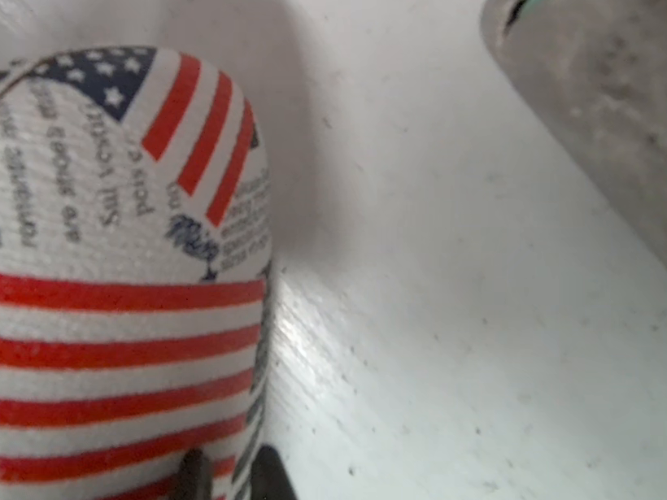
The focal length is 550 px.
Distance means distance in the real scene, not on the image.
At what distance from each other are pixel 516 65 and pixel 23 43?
9.2cm

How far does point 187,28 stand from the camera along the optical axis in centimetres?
10.1

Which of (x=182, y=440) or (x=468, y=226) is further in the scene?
(x=468, y=226)

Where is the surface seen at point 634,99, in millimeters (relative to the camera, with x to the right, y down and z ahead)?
(39, -19, 80)

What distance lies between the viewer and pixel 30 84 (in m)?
0.064

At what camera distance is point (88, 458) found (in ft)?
0.252

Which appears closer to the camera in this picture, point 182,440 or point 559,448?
point 182,440

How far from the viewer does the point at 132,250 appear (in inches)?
2.83

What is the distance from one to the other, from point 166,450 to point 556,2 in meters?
0.083

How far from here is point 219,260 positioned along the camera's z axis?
84 millimetres

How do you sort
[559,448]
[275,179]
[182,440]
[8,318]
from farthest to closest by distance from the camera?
[559,448], [275,179], [182,440], [8,318]

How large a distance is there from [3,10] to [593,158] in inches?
4.29

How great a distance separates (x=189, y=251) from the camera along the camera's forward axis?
0.257ft

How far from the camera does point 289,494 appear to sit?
87 millimetres

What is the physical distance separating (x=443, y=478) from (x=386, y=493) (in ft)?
0.047

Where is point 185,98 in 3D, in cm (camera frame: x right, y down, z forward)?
(-2.2, -2.1, 7.8)

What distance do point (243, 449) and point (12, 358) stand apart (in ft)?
0.151

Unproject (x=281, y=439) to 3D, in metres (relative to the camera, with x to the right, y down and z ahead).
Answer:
(-0.015, 0.043, 0.145)

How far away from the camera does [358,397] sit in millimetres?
140

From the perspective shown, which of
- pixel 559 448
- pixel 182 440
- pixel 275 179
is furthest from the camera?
pixel 559 448

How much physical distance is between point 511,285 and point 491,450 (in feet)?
0.133

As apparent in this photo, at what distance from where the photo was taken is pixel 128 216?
0.071 metres
